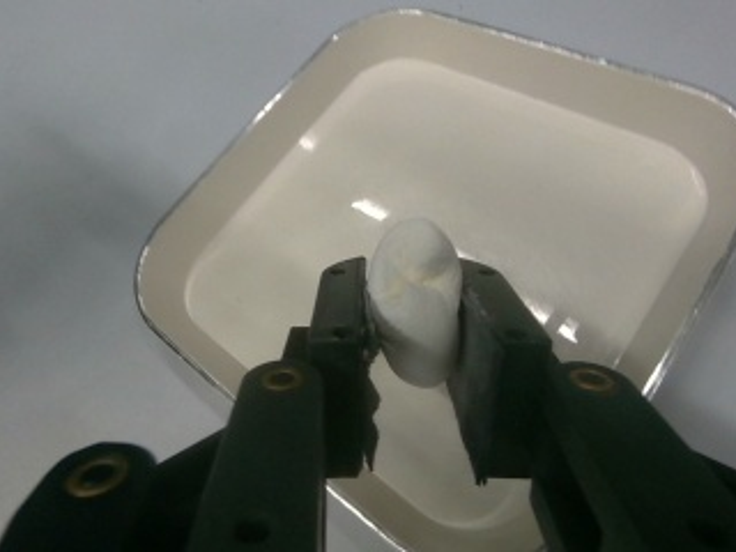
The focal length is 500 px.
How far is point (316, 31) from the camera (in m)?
0.23
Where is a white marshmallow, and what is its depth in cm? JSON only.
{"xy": [417, 302], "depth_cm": 8.7}
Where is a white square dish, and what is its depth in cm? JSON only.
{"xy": [516, 150], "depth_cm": 17.1}
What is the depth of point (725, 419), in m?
0.12
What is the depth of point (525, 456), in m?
0.08
